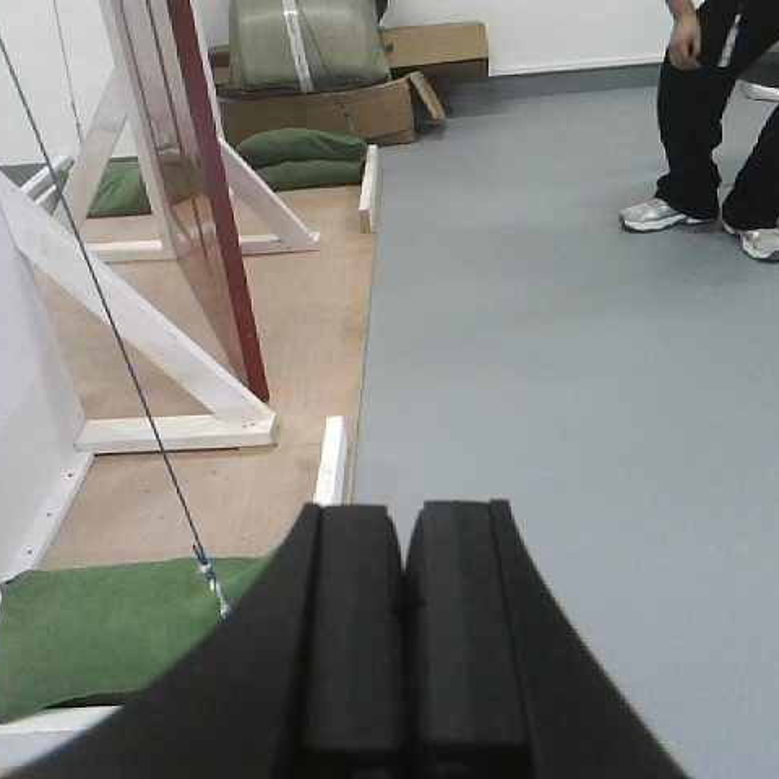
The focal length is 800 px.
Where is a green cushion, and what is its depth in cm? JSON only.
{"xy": [99, 625], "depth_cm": 104.0}
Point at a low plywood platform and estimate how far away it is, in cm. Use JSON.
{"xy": [286, 275], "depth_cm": 231.3}
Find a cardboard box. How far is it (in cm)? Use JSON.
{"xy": [341, 112], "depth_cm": 325.1}
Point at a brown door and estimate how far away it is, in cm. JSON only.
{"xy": [218, 213], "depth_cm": 152.4}
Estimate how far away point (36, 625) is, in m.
1.048
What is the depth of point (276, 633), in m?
0.100
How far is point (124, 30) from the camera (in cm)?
193.2
